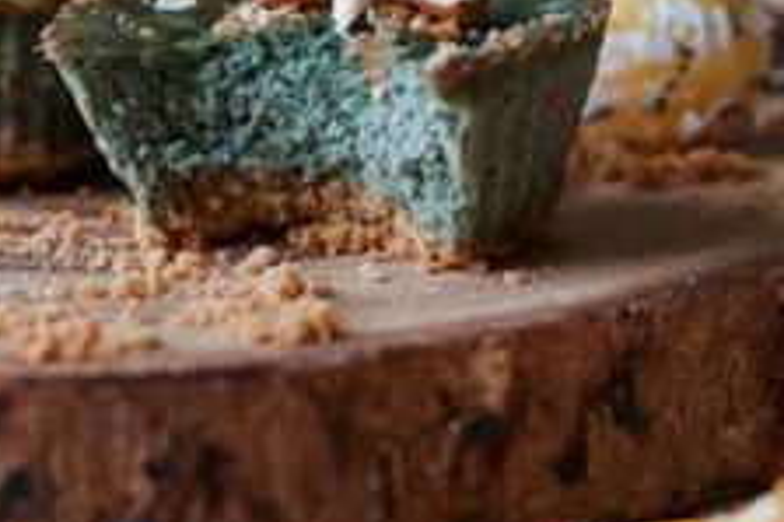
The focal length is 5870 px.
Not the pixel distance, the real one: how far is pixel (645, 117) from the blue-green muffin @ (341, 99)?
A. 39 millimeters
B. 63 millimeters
B. 63 millimeters
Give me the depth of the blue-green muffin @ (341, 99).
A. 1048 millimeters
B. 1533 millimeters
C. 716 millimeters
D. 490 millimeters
C. 716 millimeters
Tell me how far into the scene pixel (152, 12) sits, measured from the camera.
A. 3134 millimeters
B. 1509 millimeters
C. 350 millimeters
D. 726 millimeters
D. 726 millimeters
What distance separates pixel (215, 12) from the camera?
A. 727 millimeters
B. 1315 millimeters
A. 727 millimeters
